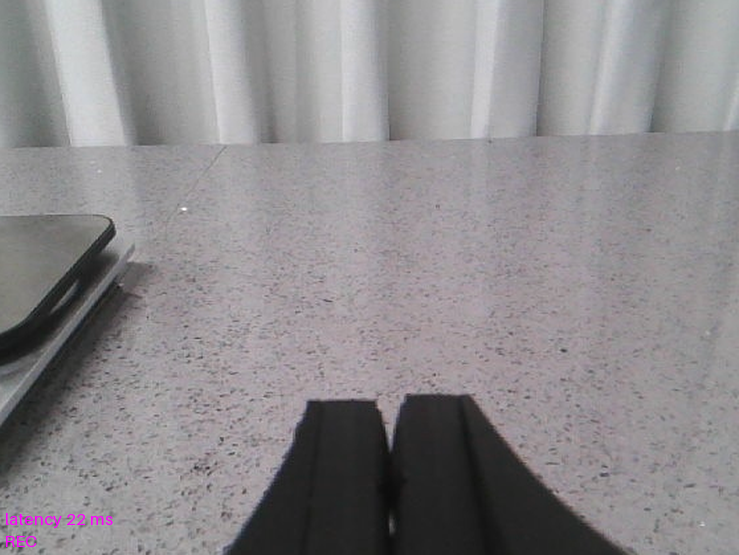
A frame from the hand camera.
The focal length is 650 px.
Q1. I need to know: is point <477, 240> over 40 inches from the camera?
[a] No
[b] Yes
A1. [a] No

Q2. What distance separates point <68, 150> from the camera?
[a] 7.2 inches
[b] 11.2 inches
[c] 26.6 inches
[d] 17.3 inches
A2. [c] 26.6 inches

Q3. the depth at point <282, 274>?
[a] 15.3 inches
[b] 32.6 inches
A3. [a] 15.3 inches

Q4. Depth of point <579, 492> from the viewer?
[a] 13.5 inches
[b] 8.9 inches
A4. [b] 8.9 inches

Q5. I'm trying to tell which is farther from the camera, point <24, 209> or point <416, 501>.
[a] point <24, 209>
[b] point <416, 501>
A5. [a] point <24, 209>

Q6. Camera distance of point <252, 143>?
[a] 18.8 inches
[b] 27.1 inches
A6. [b] 27.1 inches

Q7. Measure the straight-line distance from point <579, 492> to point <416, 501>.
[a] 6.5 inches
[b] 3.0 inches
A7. [a] 6.5 inches

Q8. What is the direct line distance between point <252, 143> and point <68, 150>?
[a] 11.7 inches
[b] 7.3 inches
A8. [b] 7.3 inches

